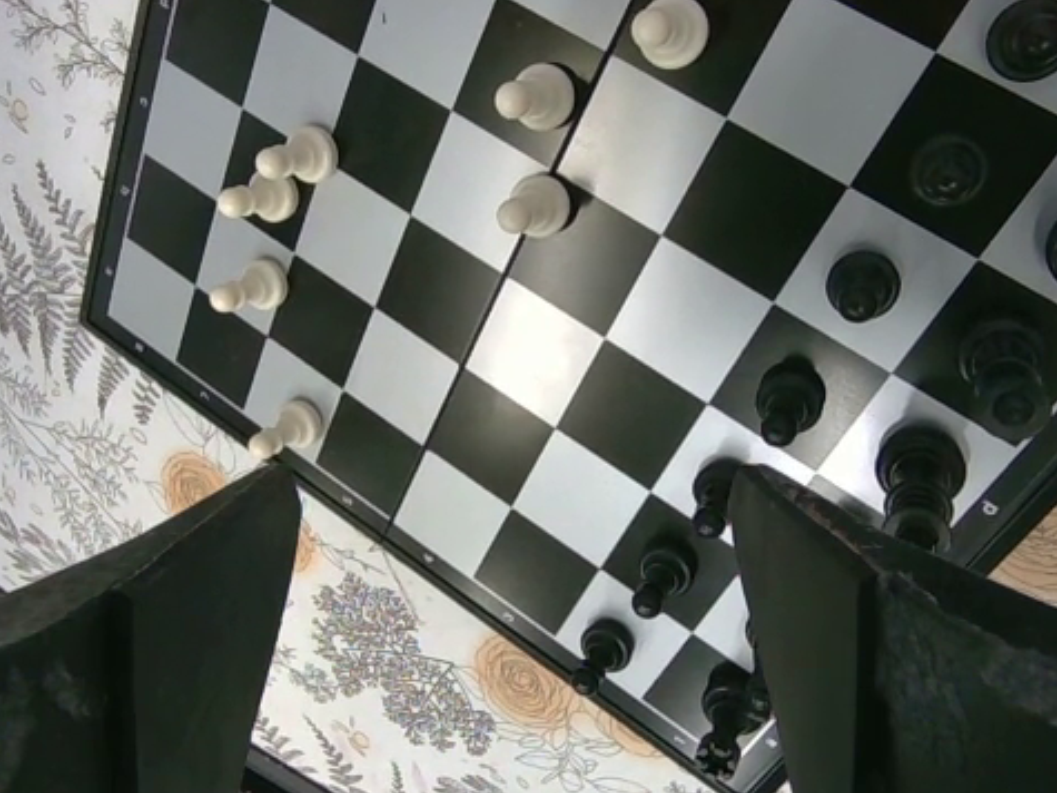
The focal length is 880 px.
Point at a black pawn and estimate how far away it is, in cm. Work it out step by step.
Position in the image: (788, 393)
Opposite edges: (766, 372), (806, 428)
Span in pixels = sqrt((806 - 766)^2 + (428 - 372)^2) = 69 px
Real span ≈ 1.7 cm
Distance = focal length * real span / span in pixels = 880 * 1.7 / 69 = 21.7 cm
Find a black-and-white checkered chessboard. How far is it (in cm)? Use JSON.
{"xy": [526, 399], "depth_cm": 24.8}
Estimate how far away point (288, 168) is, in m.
0.238
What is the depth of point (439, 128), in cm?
23.2
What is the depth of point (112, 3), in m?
0.286
